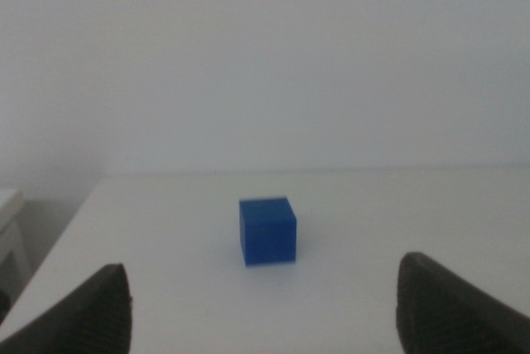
the blue cube seen at [267, 215] real width: 0.05 m.
camera range to the blue cube seen at [267, 215]: 0.45 m.
